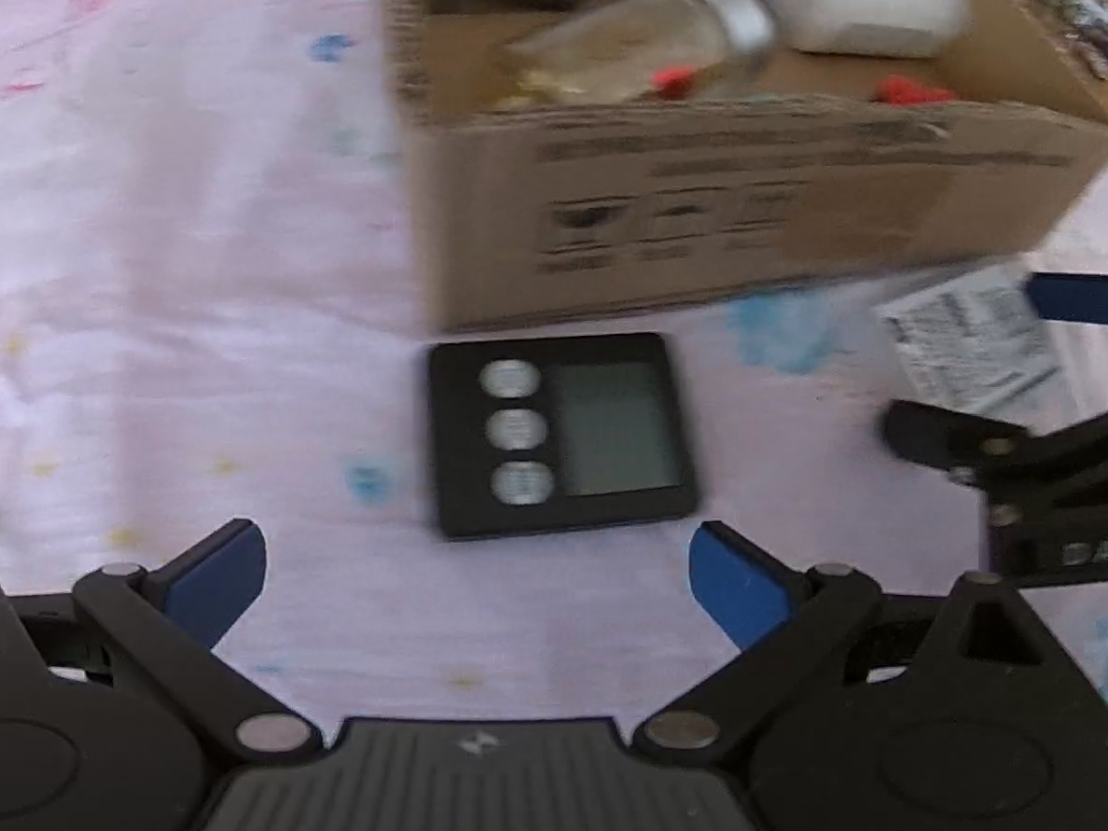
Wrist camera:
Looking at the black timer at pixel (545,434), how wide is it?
Around 6.4 cm, I'd say.
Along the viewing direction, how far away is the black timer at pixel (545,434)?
Roughly 17.0 cm.
